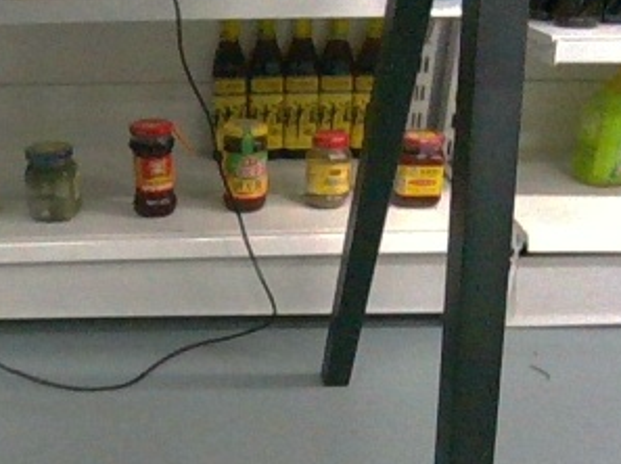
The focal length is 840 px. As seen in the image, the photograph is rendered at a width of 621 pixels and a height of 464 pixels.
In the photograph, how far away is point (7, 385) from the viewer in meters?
1.137

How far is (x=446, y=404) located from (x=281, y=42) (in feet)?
3.190

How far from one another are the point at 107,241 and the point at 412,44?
1.790ft

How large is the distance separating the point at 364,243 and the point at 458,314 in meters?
0.403

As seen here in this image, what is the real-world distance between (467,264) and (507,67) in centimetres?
13.5

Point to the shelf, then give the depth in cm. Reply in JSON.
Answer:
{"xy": [143, 233], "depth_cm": 123.4}

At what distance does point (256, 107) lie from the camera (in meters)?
1.505

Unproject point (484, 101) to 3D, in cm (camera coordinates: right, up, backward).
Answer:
(11.1, 8.3, -58.5)

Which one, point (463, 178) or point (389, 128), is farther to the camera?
point (389, 128)

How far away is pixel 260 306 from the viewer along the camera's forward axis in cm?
129.6

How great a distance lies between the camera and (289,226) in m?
1.267

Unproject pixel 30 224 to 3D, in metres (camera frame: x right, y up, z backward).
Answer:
(-0.425, 0.013, -1.246)

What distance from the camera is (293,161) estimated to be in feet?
4.956

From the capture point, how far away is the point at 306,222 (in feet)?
4.216

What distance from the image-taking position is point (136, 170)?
126.2cm

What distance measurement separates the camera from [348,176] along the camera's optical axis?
4.359ft
